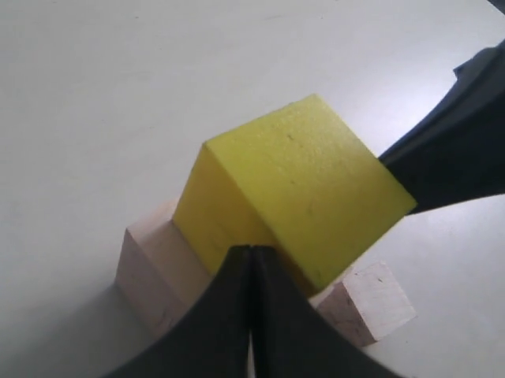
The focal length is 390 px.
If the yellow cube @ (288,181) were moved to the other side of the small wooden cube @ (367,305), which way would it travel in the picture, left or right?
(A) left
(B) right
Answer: (B) right
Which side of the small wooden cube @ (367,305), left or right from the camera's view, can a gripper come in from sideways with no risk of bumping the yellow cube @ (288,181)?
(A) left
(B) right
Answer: (B) right
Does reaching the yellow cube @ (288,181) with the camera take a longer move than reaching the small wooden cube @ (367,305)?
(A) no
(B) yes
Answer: (A) no
